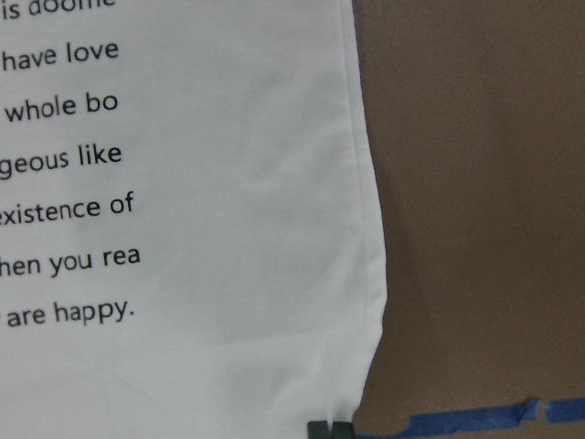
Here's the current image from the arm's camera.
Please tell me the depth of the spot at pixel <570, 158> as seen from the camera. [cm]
The spot at pixel <570, 158> sits about 18.2 centimetres away.
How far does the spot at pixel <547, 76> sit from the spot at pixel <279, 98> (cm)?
Best guess: 11.6 centimetres.
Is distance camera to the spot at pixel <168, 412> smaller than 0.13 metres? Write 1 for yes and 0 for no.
0
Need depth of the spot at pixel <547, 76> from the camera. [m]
Estimated at 0.182 metres.
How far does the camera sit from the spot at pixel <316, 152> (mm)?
Looks like 183 millimetres.
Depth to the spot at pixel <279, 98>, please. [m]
I'd say 0.184 metres.
